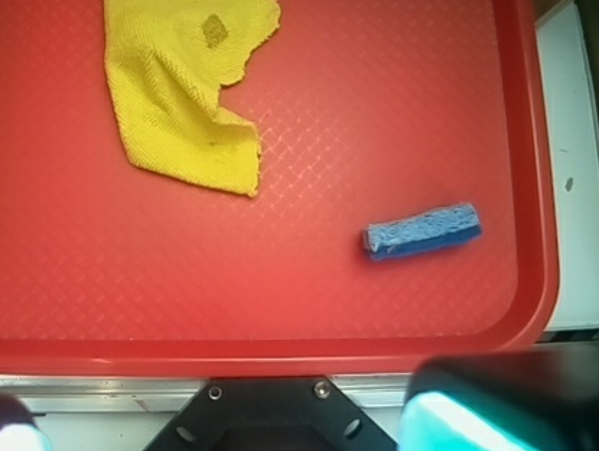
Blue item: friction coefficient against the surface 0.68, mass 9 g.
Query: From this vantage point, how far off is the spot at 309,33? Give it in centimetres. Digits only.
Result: 33.1
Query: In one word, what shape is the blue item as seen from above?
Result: Rectangular
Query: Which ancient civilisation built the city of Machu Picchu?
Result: Machu Picchu was built by the Inca civilisation.
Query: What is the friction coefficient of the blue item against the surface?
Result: The friction coefficient of the blue item against the surface is 0.68.
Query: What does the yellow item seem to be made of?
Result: Soft woven fabric
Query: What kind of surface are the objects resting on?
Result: They are resting on a red tray with a textured surface.
